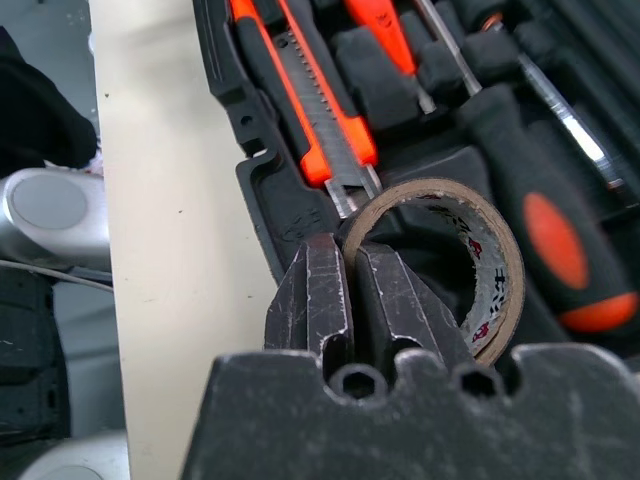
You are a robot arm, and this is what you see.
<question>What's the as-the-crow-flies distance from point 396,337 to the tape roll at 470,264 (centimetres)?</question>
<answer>6.6 cm or so.</answer>
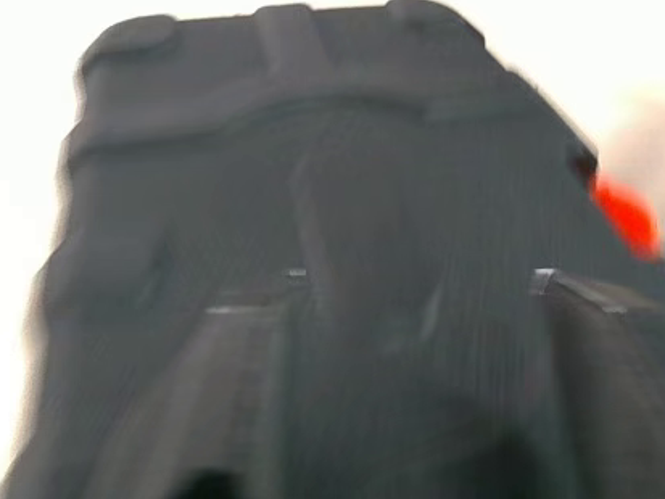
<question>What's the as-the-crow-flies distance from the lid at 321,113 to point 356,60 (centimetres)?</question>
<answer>3.1 cm or so.</answer>
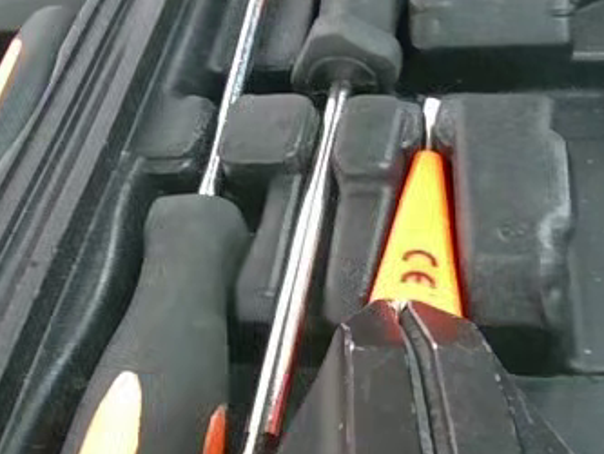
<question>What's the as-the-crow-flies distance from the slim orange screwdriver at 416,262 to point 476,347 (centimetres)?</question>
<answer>3.4 cm or so.</answer>
